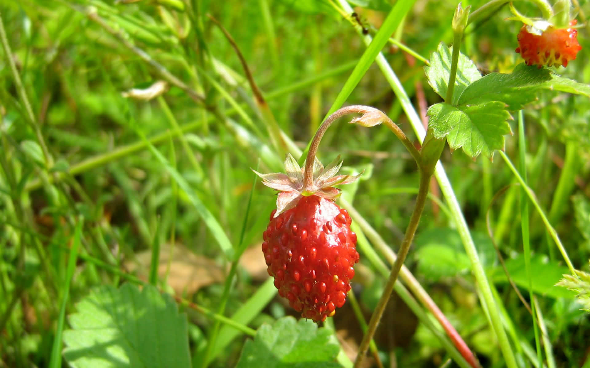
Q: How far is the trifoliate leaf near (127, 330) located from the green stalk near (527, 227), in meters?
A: 0.056 m
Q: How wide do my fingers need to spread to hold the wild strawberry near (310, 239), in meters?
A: 0.010 m
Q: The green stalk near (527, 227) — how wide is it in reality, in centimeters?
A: 0.1 cm
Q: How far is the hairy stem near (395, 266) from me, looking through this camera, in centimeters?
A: 8.9 cm
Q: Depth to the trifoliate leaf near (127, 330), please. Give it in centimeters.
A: 10.1 cm
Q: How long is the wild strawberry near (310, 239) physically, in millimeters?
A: 19 mm
